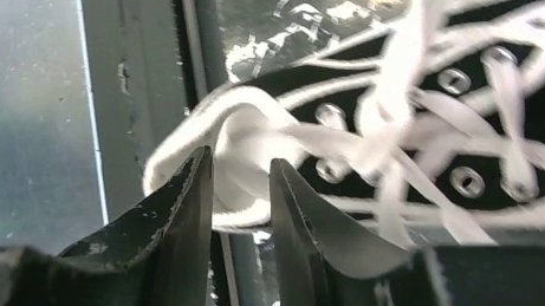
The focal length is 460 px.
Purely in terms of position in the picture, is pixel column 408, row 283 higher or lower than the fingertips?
lower
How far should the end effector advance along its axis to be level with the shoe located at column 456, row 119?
~1.5 centimeters
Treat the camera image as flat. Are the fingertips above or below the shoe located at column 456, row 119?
below
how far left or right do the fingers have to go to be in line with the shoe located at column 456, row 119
7.4 centimeters right
